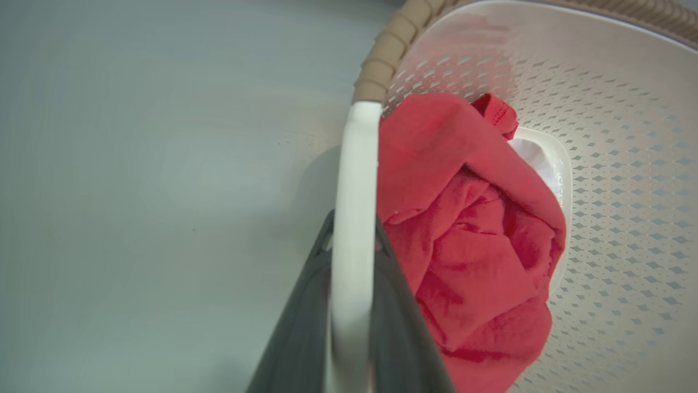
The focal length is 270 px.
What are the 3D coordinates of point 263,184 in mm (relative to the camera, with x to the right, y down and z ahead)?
(-63, -18, 194)

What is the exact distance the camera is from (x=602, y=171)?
8.87 inches

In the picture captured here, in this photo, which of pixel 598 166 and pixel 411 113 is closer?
pixel 411 113

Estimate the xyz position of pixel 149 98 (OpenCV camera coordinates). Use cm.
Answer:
(-13.0, -7.2, 16.7)

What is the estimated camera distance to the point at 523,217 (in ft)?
0.501

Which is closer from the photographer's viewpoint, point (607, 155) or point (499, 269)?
point (499, 269)

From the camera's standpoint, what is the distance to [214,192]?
0.184m

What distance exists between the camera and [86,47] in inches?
6.17

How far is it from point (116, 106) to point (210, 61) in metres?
0.066

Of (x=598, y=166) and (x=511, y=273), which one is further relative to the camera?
(x=598, y=166)

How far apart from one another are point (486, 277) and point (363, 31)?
193 mm

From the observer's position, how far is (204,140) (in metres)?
0.179

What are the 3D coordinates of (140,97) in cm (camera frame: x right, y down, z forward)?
(-13.5, -7.2, 16.6)

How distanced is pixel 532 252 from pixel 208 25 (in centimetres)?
24.9

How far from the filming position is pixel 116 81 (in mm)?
162

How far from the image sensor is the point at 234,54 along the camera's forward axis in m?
0.179

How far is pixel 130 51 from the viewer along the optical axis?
0.162 metres

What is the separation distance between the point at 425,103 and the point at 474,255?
0.082m

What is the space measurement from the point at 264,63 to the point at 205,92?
0.148 feet

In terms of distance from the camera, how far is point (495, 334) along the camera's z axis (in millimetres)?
144
